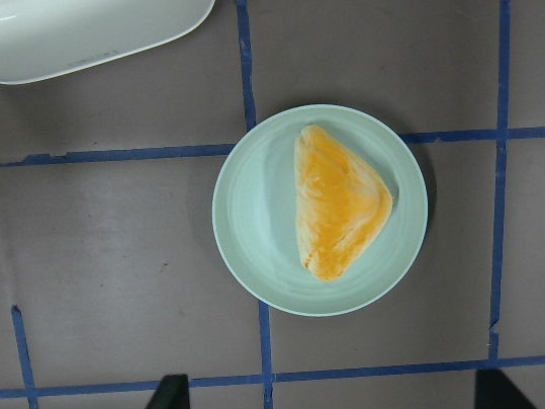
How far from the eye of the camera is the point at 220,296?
46.3cm

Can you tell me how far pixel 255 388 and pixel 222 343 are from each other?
0.193ft

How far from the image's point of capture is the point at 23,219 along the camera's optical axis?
453mm

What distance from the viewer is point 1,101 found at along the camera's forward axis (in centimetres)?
43.6

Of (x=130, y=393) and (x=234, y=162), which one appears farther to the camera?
(x=130, y=393)

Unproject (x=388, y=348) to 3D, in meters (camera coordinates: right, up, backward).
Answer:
(0.118, -0.146, -0.470)

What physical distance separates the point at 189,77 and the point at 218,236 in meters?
0.146

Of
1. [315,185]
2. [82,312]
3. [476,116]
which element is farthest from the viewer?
[82,312]

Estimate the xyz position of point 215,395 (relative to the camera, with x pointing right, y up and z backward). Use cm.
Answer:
(-5.8, -19.5, -48.0)

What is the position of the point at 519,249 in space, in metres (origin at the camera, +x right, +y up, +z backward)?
(0.243, -0.044, -0.451)

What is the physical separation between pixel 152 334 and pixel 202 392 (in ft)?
0.262

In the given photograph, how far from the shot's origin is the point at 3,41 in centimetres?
29.0

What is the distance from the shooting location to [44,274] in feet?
1.513

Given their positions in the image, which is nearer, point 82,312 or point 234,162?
point 234,162

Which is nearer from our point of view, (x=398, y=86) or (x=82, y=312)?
(x=398, y=86)

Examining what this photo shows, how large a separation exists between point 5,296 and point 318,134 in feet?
1.113

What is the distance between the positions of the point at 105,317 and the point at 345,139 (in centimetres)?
28.9

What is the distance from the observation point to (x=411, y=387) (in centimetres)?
47.7

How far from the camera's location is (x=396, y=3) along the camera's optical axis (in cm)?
41.5

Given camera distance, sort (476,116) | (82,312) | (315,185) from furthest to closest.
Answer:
1. (82,312)
2. (476,116)
3. (315,185)

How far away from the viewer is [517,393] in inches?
4.88

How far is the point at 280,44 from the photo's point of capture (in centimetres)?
42.2

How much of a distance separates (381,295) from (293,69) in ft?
0.737
